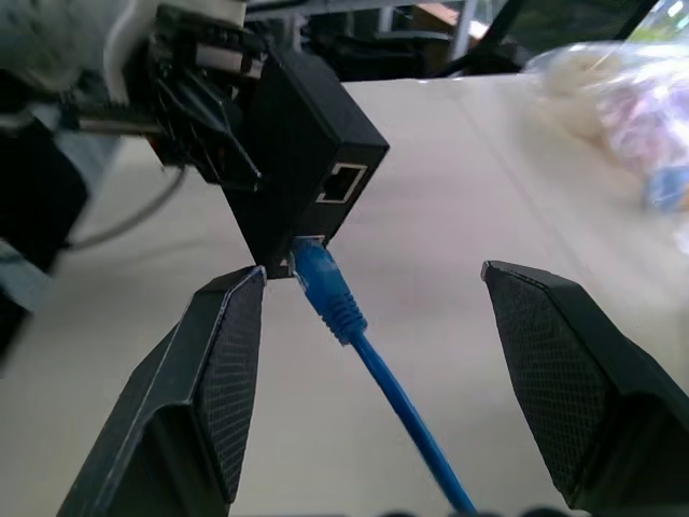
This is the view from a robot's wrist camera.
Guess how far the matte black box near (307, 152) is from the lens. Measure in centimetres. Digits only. 11.9
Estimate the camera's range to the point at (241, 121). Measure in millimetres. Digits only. 139
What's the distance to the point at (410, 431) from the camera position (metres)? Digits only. 0.088
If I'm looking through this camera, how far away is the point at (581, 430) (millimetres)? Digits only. 64
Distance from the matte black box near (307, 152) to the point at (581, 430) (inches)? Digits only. 3.6
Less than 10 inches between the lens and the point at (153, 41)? yes
